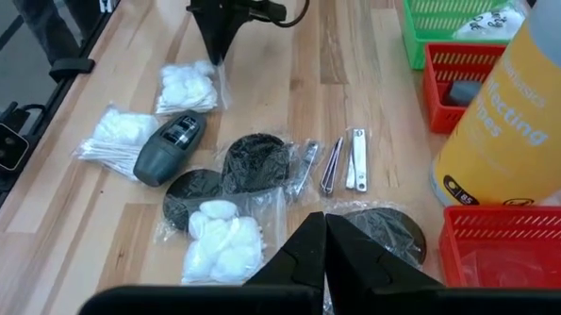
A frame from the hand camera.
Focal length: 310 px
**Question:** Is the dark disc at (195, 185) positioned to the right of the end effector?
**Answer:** No

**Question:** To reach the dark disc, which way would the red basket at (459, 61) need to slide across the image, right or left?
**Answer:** Left

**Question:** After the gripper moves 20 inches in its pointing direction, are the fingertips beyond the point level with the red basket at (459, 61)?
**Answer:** Yes

